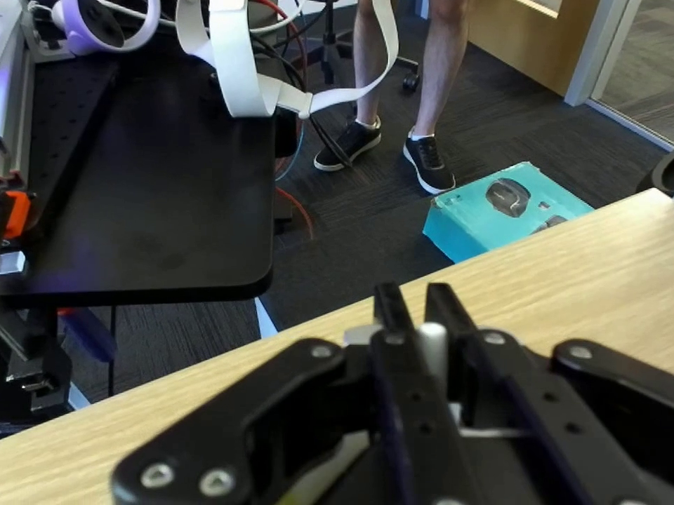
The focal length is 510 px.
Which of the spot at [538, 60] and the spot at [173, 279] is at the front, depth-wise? the spot at [173, 279]
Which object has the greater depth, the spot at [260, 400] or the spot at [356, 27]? the spot at [356, 27]
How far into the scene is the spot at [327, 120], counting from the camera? 183.2 cm
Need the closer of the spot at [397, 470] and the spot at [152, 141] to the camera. the spot at [397, 470]
